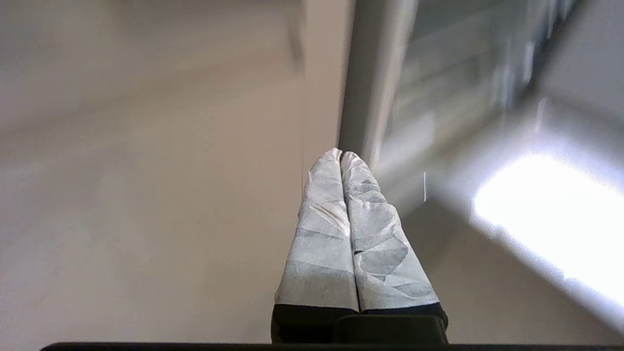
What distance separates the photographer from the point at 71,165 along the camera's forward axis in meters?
0.303

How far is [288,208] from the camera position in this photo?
0.448 m
